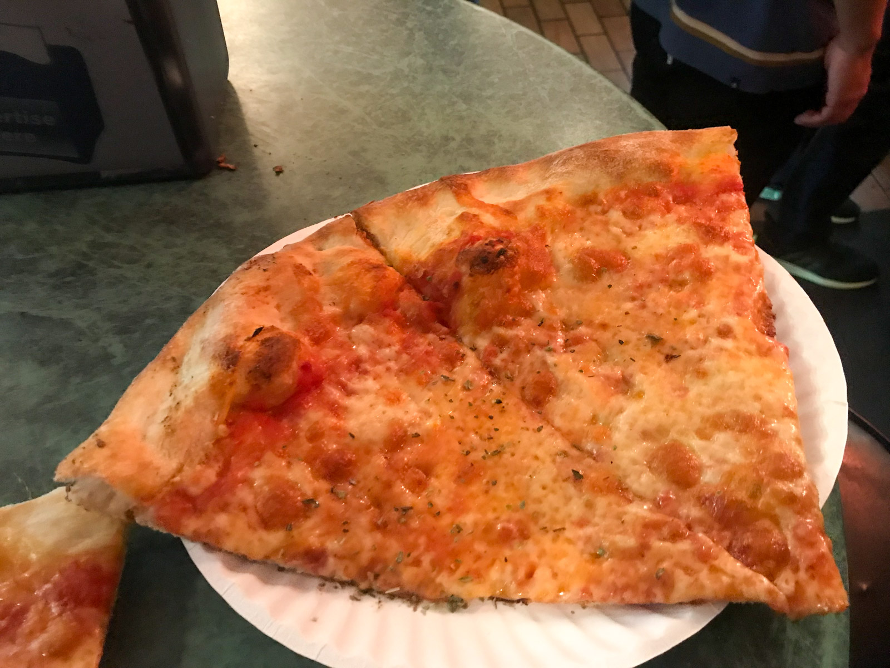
A straight line from the sneaker at (830,266) to the spot at pixel (848,143) would be one foot long.
The distance from the camera to the sneaker at (830,266) comes out to six feet.
From the viewpoint of this photo, the spot at pixel (818,242) is six feet away.
From the viewpoint of this photo, the spot at pixel (216,376) is three feet away.
Out of the spot at pixel (15,113) and the spot at pixel (848,143), closest to the camera is the spot at pixel (15,113).
The estimated distance from the spot at pixel (818,242) to the spot at pixel (15,113) is five feet.
